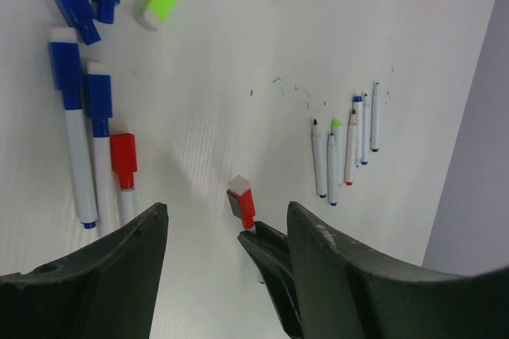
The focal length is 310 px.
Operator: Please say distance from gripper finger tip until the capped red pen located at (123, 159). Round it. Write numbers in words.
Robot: Eight centimetres
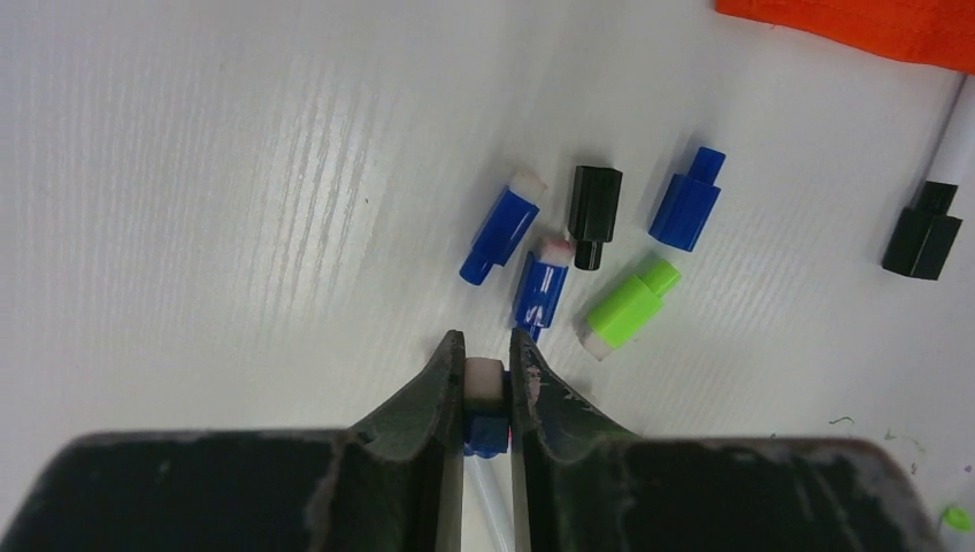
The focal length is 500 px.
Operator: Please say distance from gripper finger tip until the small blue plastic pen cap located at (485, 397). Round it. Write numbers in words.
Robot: Three centimetres
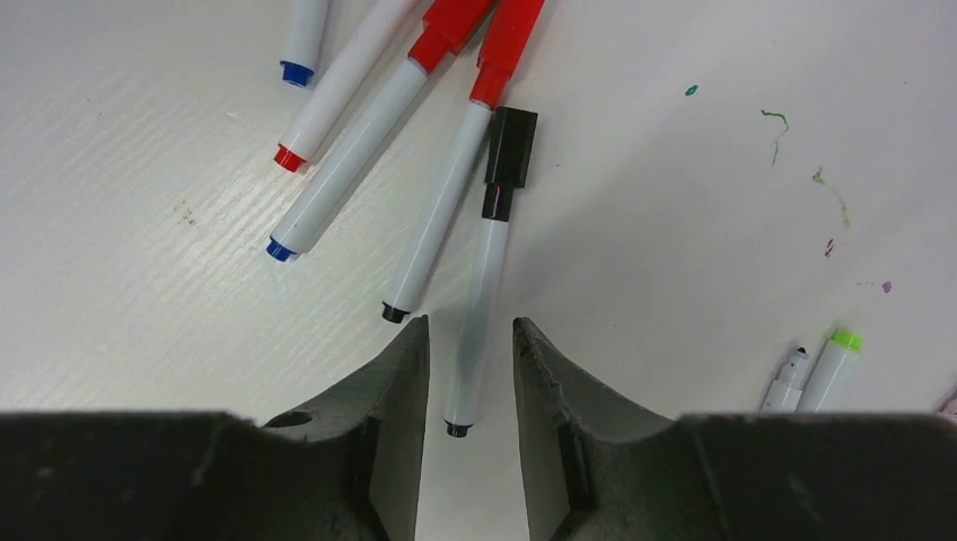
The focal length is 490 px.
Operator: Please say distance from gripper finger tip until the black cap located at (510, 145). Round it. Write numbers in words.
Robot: Six centimetres
